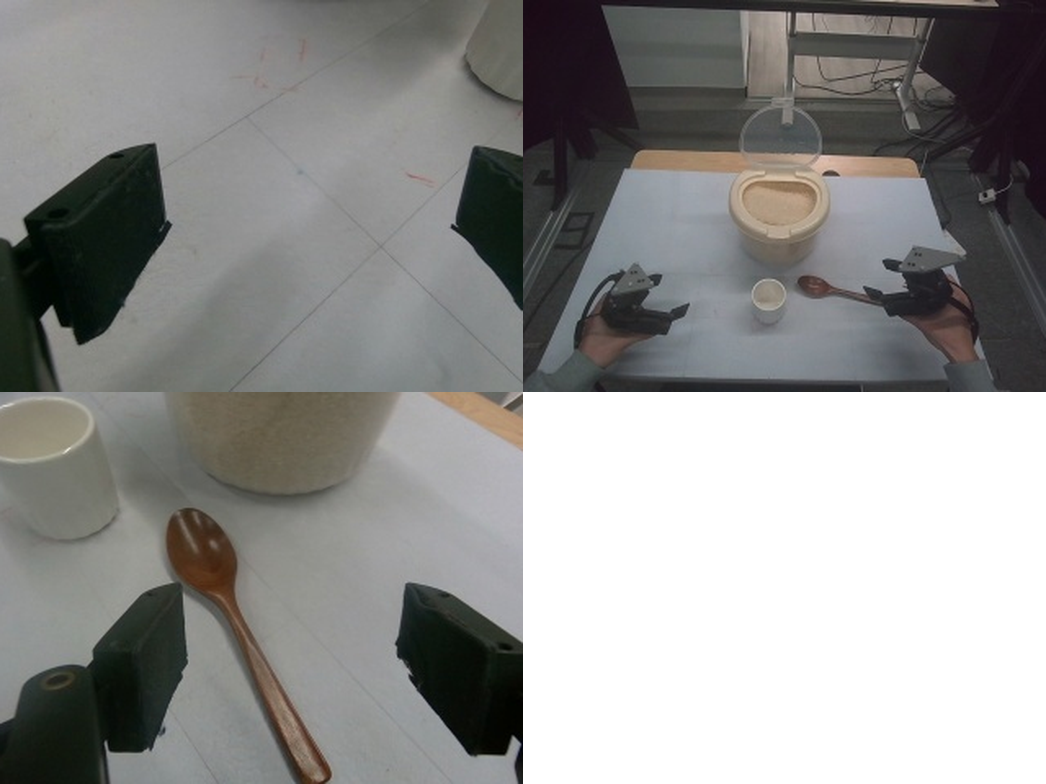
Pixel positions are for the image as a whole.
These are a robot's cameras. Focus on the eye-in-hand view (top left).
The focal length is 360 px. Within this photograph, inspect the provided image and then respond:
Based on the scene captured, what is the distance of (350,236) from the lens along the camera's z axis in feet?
0.496

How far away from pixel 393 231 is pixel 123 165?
0.376ft

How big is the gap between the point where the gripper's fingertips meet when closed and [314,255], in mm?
51

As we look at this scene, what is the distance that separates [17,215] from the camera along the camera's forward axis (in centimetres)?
15.7

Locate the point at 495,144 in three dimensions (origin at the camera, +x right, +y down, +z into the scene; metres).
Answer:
(0.121, -0.027, 0.174)

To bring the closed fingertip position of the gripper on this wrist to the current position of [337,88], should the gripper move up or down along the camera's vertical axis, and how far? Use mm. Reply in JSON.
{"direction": "up", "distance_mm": 54}

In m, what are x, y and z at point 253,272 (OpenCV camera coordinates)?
(-0.003, 0.031, 0.144)

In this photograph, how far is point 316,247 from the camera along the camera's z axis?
5.85 inches

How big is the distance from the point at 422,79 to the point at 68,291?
200 millimetres

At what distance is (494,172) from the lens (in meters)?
0.077

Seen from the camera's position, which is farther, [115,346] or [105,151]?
[105,151]

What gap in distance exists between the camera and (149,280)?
0.143 metres

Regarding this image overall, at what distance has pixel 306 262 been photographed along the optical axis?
146 millimetres

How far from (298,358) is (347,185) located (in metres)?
0.078

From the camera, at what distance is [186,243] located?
0.150m

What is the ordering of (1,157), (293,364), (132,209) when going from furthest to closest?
1. (1,157)
2. (293,364)
3. (132,209)

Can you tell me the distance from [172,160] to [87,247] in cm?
10.5

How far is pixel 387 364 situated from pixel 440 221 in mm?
67

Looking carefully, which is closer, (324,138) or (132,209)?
(132,209)

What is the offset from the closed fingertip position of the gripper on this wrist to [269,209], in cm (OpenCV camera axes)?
(-0.9, 1.1, 5.0)

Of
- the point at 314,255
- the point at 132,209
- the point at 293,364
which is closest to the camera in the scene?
the point at 132,209

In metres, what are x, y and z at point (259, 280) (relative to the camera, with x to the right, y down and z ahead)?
(-0.001, 0.034, 0.142)

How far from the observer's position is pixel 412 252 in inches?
5.79

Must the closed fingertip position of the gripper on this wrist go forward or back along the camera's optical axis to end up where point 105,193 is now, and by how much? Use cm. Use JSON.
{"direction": "back", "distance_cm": 3.3}

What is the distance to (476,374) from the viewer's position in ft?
0.407

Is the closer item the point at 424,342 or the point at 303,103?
the point at 424,342

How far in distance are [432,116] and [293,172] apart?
3.32 inches
